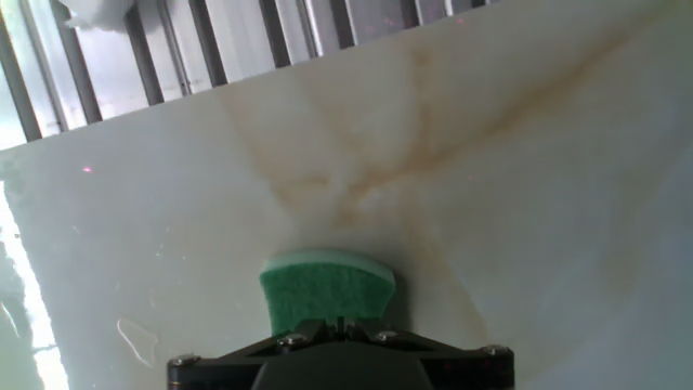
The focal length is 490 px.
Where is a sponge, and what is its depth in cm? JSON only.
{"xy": [323, 285], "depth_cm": 28.3}
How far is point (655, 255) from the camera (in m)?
0.309
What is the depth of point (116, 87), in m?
0.295
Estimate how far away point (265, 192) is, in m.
0.304
